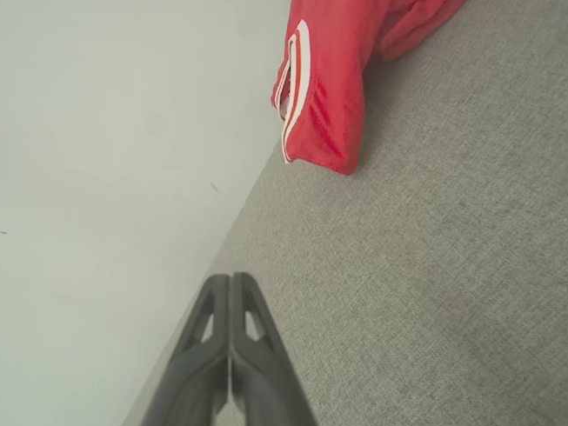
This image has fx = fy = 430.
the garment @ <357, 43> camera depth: 10 inches
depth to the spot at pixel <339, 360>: 9 inches
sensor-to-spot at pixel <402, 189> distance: 9 inches
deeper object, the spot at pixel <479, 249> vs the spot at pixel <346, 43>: The spot at pixel <346, 43>
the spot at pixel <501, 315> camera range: 6 inches
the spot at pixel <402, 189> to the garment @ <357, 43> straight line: 3 inches
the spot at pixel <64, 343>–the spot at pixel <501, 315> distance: 27 inches
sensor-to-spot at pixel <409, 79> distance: 11 inches
